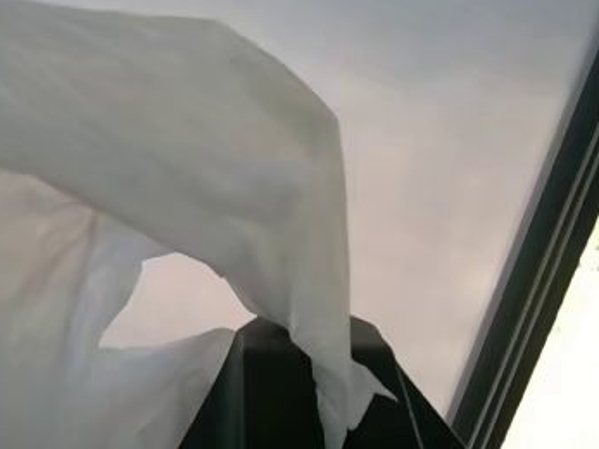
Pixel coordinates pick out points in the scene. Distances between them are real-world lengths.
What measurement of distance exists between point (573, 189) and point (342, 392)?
2.029ft

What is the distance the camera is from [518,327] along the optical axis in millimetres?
671

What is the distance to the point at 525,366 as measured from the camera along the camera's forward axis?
685 mm

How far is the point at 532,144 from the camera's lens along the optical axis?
62.4cm

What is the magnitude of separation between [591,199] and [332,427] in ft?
2.056

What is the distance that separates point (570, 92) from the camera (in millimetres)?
618

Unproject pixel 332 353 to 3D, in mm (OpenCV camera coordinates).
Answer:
(3, 14, 73)

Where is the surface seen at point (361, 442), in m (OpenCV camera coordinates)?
(0.006, 0.021, 0.065)

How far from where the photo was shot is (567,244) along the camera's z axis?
64.9 centimetres

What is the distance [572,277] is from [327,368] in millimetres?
641

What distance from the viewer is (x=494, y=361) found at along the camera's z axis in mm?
682

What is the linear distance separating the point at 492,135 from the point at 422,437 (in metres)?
0.577

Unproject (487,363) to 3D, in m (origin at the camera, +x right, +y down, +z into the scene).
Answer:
(0.184, 0.138, 0.681)

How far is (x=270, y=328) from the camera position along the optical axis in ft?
0.254

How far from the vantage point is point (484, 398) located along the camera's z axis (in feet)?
2.272

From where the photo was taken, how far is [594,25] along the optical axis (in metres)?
0.607
